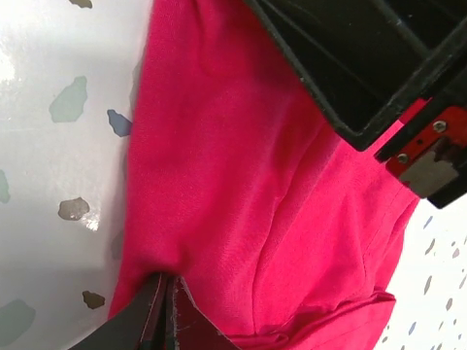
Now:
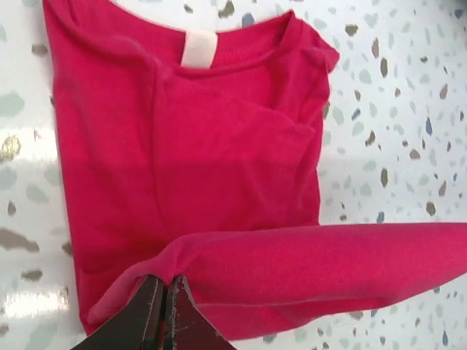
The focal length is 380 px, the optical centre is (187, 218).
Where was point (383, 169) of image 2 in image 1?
[430, 276]
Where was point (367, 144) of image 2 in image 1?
[426, 253]
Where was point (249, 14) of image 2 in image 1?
hidden
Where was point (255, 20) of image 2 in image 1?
hidden
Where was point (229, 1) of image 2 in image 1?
hidden
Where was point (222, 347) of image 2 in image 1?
on the gripper
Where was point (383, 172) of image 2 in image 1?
[428, 280]
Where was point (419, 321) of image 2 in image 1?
out of view
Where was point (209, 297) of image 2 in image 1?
moved
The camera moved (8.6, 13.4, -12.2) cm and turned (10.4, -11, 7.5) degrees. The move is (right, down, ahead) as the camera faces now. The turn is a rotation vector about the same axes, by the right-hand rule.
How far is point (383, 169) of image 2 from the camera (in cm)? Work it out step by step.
In image 1: (430, 276)
Lens distortion: small
Corrected for the turn = (430, 276) rotated by (-10.4, 11, -7.5) degrees = (575, 320)
Disparity in x = 575 - 383 = 192 px
Pixels from centre = 575 - 187 = 388 px
Depth = (focal length · move right - pixels from centre · move ahead) / disparity = (380 · 8.6 - 388 · (-12.2)) / 192 = (3268 - (-4733.6)) / 192 = 8001.6 / 192 = 41.7 cm
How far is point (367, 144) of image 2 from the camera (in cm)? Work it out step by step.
In image 1: (426, 253)
Lens distortion: small
Corrected for the turn = (426, 253) rotated by (-10.4, 11, -7.5) degrees = (561, 293)
Disparity in x = 561 - 367 = 194 px
Pixels from centre = 561 - 187 = 374 px
Depth = (focal length · move right - pixels from centre · move ahead) / disparity = (380 · 8.6 - 374 · (-12.2)) / 194 = (3268 - (-4562.8)) / 194 = 7830.8 / 194 = 40.4 cm
